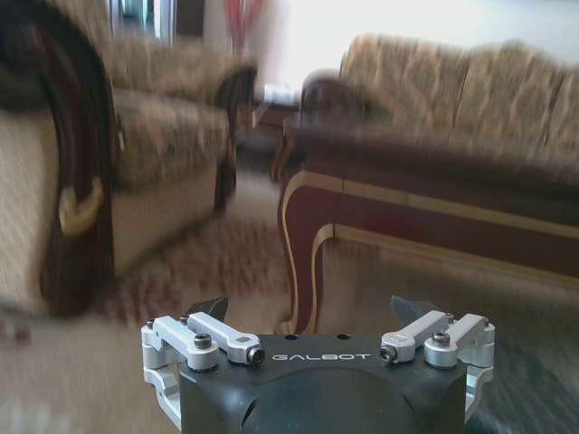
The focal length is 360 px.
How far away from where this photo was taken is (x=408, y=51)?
74.01 inches

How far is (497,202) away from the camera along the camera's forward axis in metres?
0.544

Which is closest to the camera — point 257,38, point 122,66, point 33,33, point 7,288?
point 33,33

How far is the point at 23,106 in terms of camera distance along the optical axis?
1.746 feet

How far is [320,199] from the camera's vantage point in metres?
0.621

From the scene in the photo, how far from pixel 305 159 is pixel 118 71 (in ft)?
3.429

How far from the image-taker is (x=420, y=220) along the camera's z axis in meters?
0.585

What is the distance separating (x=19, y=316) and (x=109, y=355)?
226 mm

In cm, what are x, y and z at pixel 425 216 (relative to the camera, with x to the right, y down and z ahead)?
(21.9, -1.0, 58.1)

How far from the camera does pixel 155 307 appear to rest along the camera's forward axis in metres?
0.835

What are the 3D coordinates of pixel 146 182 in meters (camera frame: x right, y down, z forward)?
(-0.328, -0.091, 0.801)

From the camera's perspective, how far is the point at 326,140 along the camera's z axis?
1.853ft

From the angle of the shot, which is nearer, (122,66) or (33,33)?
(33,33)

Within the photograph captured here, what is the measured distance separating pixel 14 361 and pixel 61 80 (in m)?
0.496

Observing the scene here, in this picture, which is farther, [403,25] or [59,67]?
[403,25]

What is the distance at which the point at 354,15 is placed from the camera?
2130 mm

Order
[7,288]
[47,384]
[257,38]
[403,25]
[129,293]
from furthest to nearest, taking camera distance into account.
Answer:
[257,38] → [403,25] → [129,293] → [7,288] → [47,384]

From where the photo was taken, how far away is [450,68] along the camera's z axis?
1.859 m

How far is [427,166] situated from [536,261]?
240 millimetres

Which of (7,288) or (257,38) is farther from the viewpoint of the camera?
(257,38)

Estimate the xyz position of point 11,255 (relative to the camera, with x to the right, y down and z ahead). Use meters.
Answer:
(-0.513, 0.060, 0.646)

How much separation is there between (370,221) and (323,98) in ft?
3.940

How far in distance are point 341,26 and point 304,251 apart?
1978mm
